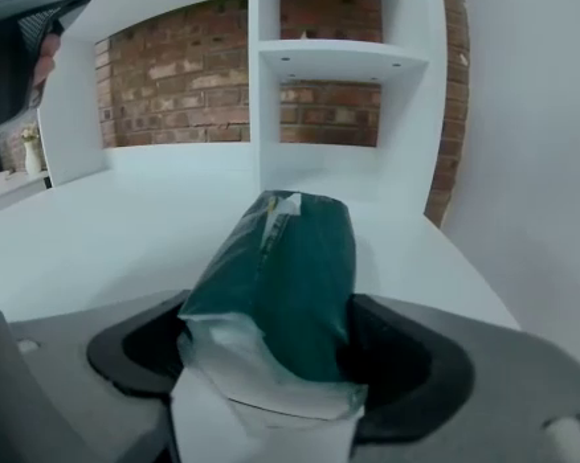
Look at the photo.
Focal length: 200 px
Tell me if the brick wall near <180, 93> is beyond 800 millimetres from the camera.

No

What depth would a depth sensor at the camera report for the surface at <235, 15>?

368 millimetres

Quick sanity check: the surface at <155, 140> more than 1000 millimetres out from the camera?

No

